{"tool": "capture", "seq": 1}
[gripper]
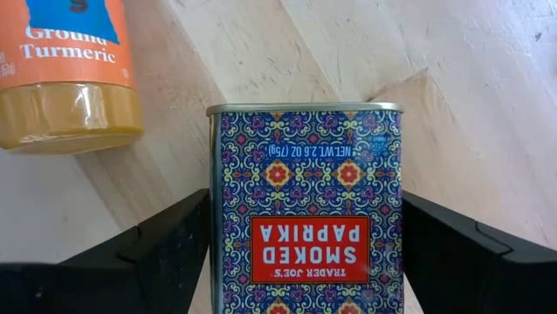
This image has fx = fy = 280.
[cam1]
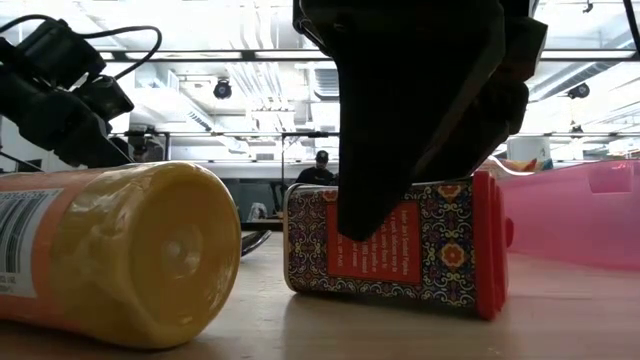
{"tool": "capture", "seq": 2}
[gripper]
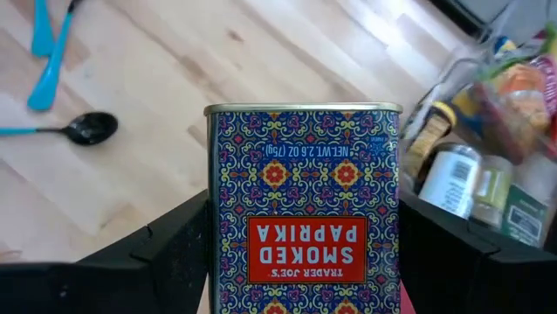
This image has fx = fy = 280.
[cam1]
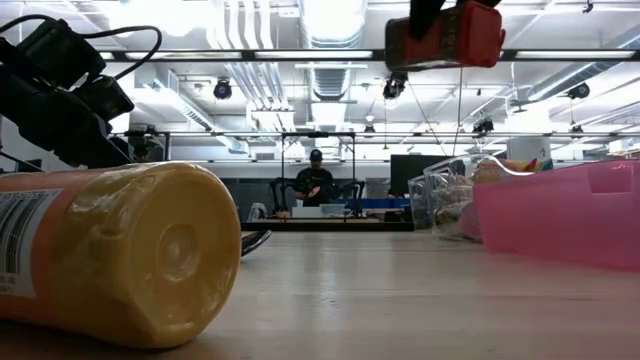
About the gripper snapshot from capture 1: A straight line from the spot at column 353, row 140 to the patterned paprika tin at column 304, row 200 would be 0.9 inches long.
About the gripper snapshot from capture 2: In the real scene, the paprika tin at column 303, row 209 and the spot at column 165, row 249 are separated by 1.6 inches, point to point.
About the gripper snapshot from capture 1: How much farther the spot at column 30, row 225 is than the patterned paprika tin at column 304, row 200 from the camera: 2.0 inches.
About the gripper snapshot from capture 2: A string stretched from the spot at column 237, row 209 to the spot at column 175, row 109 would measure 9.8 inches.
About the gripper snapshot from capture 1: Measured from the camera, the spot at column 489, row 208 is 5.3 inches away.
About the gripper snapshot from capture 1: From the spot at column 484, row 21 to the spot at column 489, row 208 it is 3.5 inches.
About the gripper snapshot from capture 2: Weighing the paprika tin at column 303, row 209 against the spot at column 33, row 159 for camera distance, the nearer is the paprika tin at column 303, row 209.
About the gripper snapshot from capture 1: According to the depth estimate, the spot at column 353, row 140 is 3.5 inches from the camera.
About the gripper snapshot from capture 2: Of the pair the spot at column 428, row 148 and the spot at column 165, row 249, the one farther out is the spot at column 428, row 148.
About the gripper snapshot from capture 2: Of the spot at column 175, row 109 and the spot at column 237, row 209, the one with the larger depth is the spot at column 175, row 109.
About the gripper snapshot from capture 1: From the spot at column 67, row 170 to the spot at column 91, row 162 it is 0.5 inches.
